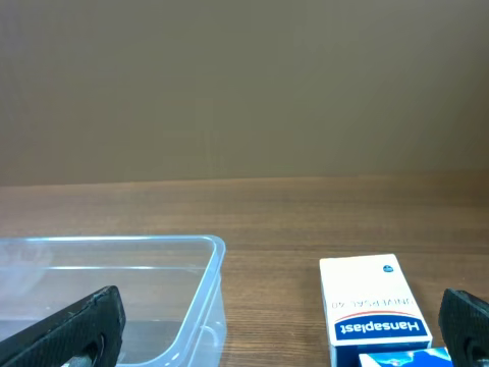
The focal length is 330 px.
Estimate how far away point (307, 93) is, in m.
0.568
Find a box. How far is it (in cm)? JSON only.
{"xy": [373, 316], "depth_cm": 27.9}
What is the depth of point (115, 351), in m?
0.090
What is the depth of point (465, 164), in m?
0.613
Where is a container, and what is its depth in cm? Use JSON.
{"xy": [32, 274], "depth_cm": 31.8}
